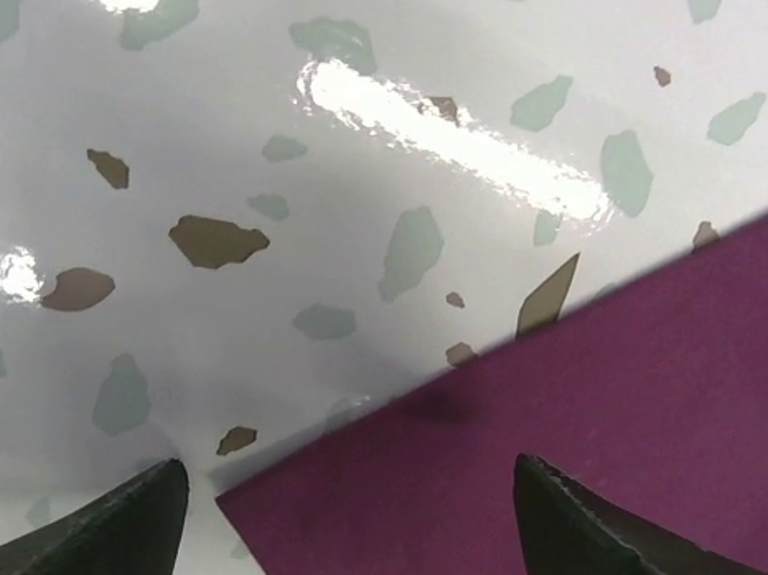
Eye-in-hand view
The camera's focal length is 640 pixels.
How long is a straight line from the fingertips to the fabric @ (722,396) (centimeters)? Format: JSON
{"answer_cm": 11.1}

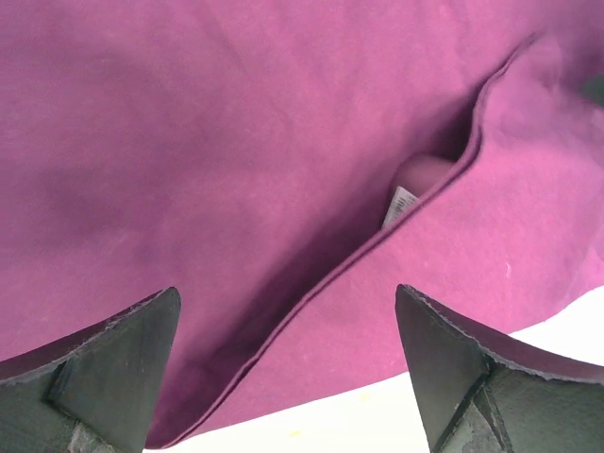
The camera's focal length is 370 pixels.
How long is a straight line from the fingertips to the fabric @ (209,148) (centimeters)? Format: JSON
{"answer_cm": 8.3}

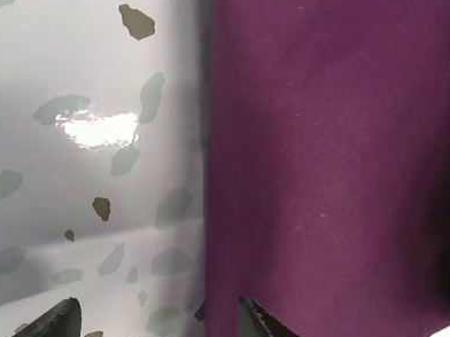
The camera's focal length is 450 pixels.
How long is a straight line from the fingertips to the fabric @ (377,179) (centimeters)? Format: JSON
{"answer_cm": 9.8}

